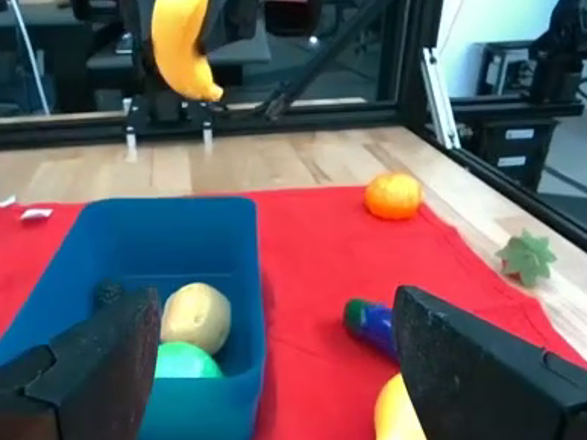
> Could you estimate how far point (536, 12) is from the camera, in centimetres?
approx. 347.2 cm
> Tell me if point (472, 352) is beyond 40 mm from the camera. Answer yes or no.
yes
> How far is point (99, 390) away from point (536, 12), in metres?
approx. 4.028 m
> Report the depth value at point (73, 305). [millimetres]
approx. 300 mm
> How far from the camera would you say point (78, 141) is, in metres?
approx. 0.669 m
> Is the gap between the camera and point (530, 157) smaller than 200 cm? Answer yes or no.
yes
